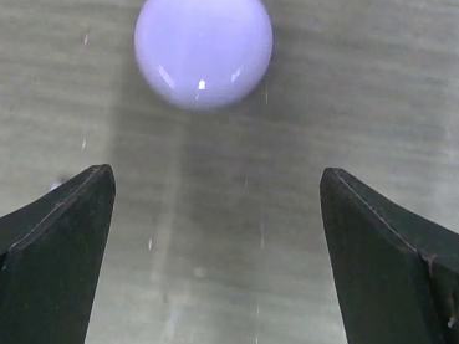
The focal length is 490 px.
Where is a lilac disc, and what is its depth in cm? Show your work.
Pixel: (202, 30)
Edges: (134, 39), (273, 39)
Size in pixels = 273 - 134 = 139 px
Physical size: about 4.8 cm
Depth = focal length * physical size / size in pixels = 490 * 4.8 / 139 = 16.9 cm
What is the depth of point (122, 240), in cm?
18.7
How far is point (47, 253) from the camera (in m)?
0.10
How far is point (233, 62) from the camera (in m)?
0.17
